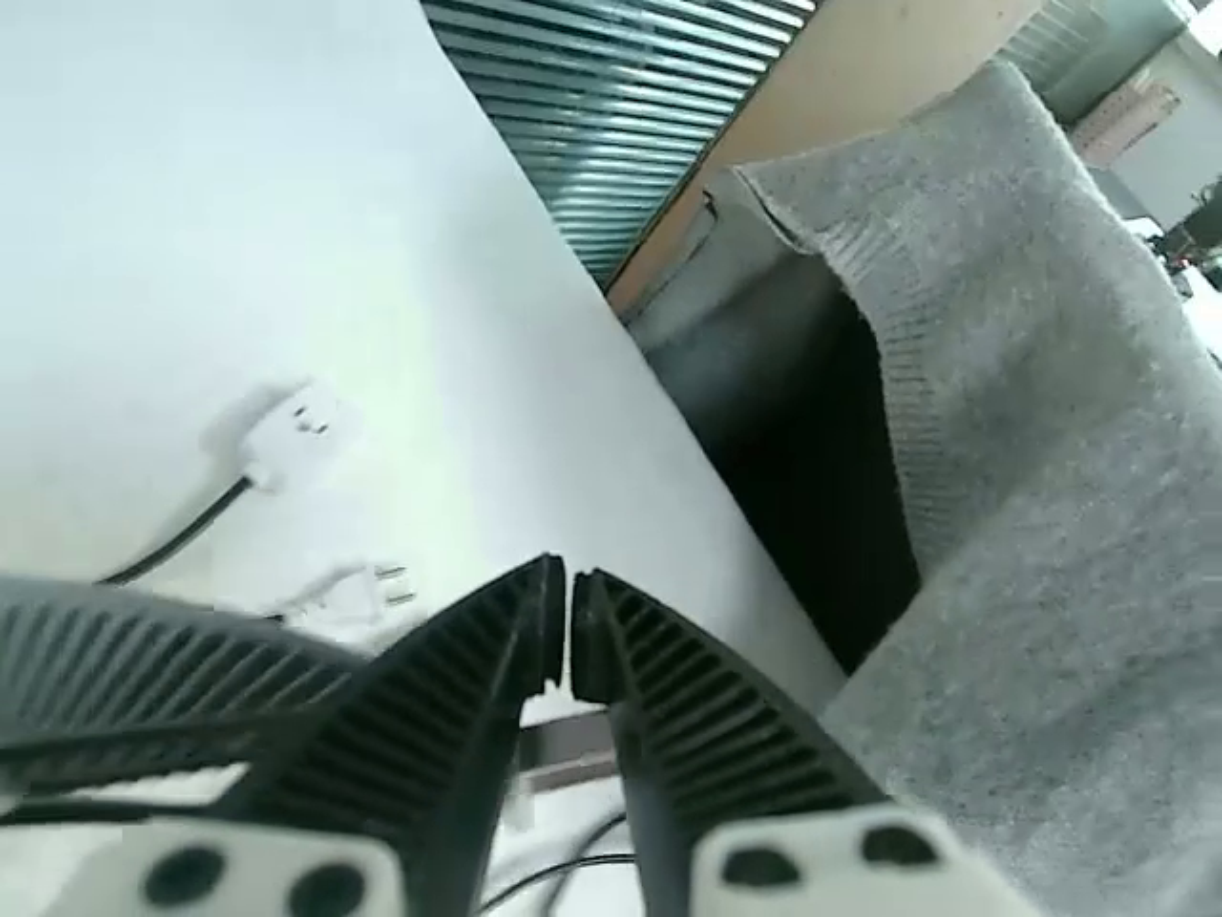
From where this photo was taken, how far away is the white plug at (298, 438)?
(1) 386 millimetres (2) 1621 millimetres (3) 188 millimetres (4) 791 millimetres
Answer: (1)
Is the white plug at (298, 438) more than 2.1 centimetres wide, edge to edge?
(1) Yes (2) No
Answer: (1)
